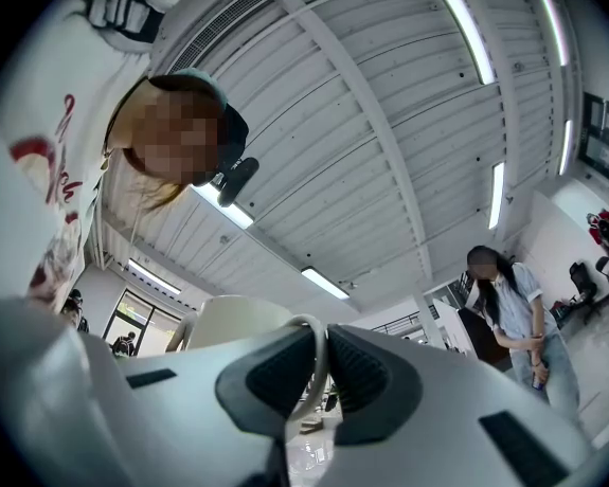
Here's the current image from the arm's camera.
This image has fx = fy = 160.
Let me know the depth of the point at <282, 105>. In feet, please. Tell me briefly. Its depth is about 4.2 feet.
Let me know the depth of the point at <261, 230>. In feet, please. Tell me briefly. Its depth is about 7.5 feet.
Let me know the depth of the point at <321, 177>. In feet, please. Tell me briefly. Its depth is about 5.9 feet.
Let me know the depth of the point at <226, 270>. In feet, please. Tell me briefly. Its depth is about 9.5 feet.
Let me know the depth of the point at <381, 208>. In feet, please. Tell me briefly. Its depth is about 6.7 feet.
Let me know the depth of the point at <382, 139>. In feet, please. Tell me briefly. Its depth is about 4.4 feet.
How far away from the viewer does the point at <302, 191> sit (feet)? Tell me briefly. 6.2 feet.
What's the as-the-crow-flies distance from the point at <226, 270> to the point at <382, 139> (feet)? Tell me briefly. Roughly 10.4 feet in a straight line.
